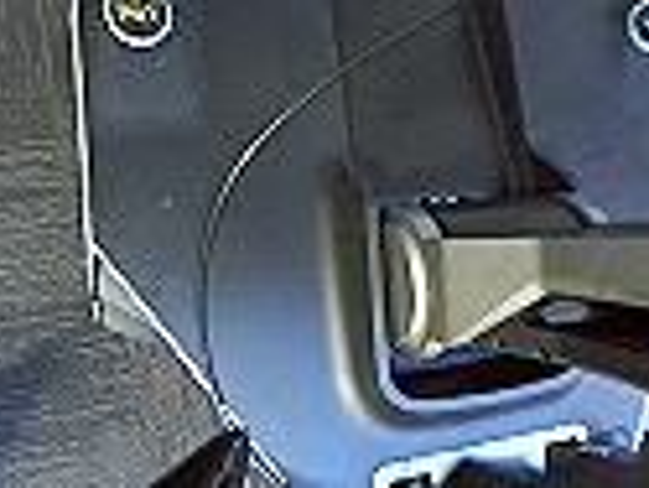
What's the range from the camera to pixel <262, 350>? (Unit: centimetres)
38.1
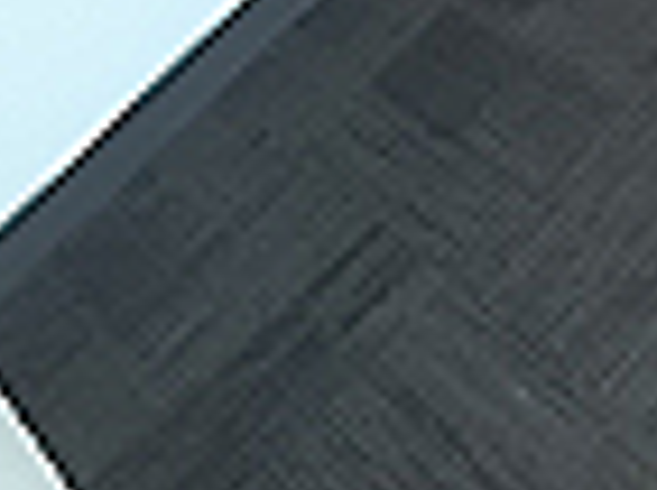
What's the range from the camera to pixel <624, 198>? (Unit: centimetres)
99.0
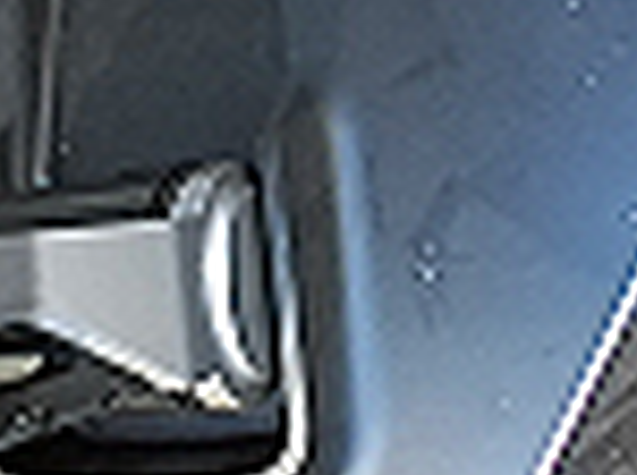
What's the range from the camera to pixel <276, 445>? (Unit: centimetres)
40.9
